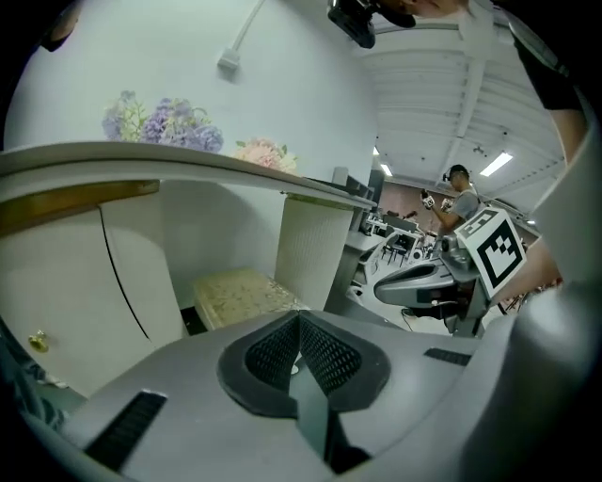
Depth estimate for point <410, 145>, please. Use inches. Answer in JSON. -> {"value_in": 93.4}
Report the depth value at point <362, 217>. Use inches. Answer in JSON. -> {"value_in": 64.3}
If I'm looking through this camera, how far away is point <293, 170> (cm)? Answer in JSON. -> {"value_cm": 24.5}
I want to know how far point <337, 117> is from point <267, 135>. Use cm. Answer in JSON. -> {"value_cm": 71.6}
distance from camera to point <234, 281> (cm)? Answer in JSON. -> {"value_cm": 44.7}
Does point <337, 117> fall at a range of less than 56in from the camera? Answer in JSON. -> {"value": true}
